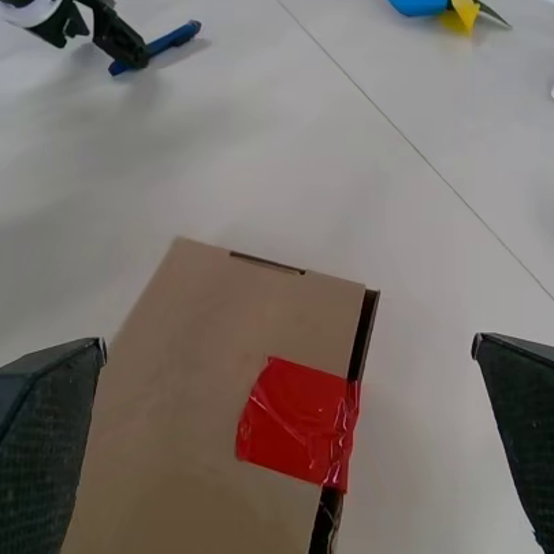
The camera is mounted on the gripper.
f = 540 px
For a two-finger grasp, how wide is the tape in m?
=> That'd be about 0.039 m.
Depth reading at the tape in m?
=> The tape sits about 0.184 m away.
